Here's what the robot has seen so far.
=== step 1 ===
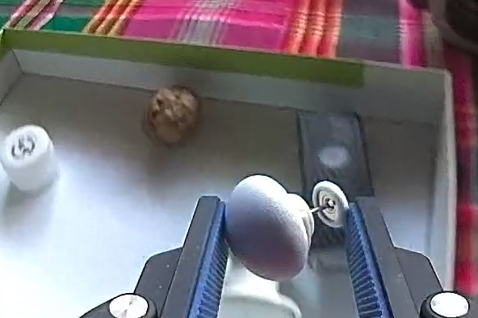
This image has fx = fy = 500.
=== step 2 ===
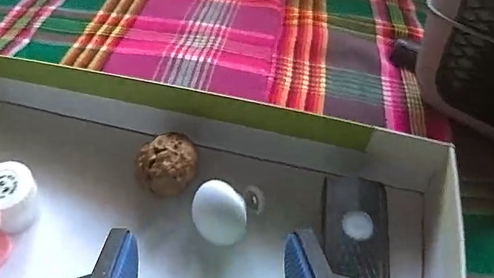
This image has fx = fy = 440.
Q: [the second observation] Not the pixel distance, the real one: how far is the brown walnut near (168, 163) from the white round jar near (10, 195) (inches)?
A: 2.7 in.
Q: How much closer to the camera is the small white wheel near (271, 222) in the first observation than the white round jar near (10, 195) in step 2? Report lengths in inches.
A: 2.6 in.
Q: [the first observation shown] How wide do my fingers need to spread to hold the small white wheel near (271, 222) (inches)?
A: 0.9 in.
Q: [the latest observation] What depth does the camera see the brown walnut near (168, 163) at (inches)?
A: 7.1 in.
